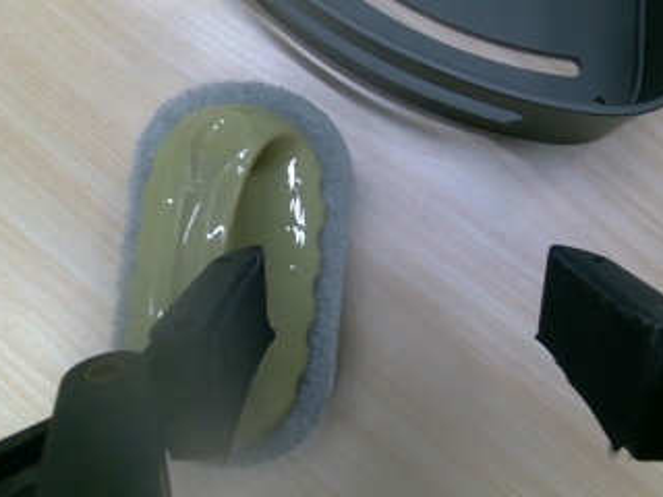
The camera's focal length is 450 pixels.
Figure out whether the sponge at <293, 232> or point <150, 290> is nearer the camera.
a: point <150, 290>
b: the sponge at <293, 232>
a
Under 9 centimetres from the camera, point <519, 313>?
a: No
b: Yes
a
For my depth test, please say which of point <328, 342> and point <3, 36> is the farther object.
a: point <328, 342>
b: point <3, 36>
b
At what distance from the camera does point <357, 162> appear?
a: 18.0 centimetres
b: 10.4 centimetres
a
